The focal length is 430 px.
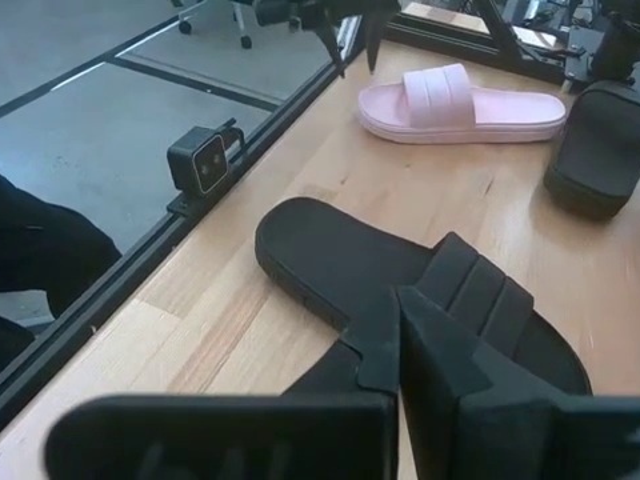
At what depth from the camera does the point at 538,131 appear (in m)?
0.481

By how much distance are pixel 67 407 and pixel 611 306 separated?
405mm

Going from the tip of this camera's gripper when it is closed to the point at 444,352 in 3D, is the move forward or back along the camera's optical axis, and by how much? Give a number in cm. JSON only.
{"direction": "back", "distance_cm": 3.8}

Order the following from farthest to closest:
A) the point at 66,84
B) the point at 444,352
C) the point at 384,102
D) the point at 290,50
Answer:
the point at 290,50, the point at 66,84, the point at 384,102, the point at 444,352

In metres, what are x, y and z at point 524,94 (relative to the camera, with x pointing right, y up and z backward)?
(0.254, 0.181, -0.515)

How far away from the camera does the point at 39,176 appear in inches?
68.72

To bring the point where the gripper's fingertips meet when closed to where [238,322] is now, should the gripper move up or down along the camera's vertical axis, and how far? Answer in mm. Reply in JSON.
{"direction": "down", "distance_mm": 42}

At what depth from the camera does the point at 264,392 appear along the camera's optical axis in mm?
289

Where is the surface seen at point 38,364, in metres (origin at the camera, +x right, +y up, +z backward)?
(-0.181, -0.081, -0.295)

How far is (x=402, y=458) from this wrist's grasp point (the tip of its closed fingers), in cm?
19.2

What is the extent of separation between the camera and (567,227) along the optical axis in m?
0.399

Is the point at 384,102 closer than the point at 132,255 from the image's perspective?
No

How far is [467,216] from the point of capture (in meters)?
0.406

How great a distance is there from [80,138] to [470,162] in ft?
6.207

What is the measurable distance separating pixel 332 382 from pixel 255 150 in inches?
16.58

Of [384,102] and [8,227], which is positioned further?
[8,227]

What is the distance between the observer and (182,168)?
37.6 centimetres

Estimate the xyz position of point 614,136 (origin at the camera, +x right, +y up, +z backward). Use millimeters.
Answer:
(323, 114, -445)

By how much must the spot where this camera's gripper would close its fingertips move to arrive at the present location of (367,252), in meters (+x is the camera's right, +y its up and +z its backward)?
(0.016, 0.009, -0.222)

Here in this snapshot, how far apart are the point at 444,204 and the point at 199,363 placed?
0.861 ft

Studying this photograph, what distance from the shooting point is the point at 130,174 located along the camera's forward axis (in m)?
1.754

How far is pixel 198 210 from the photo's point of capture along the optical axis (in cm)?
39.6

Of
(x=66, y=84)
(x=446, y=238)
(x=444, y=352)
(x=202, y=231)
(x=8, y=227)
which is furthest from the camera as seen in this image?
(x=66, y=84)

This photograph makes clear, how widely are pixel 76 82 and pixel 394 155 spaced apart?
2269 mm

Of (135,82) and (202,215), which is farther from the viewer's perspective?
(135,82)

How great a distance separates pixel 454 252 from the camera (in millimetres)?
279

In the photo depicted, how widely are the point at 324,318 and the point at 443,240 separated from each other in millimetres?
100
